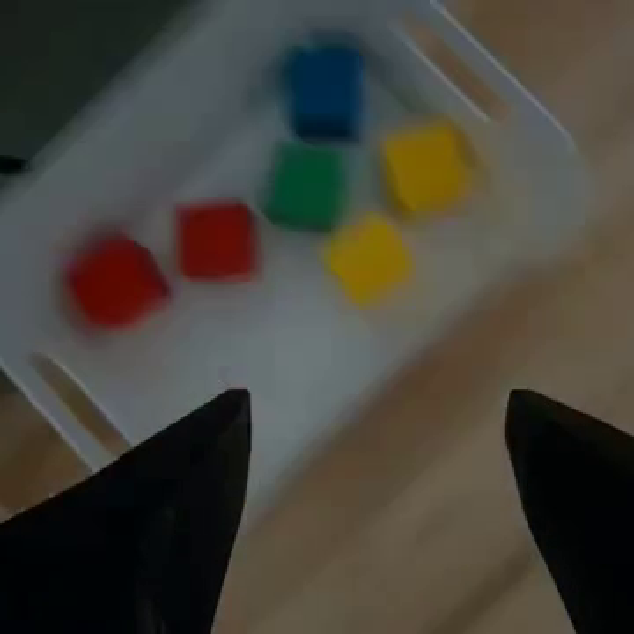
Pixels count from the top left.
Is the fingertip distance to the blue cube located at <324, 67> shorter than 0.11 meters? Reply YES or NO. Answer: NO
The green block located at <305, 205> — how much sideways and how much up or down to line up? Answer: 0.023 meters left, then 0.021 meters up
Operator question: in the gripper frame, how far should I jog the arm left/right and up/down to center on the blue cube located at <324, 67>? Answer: 0.015 meters left, then 0.074 meters up
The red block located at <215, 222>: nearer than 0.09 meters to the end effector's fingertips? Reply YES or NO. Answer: NO
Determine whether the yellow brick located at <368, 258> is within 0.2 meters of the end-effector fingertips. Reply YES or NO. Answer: YES
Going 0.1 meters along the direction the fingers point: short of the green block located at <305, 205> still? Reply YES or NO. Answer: YES
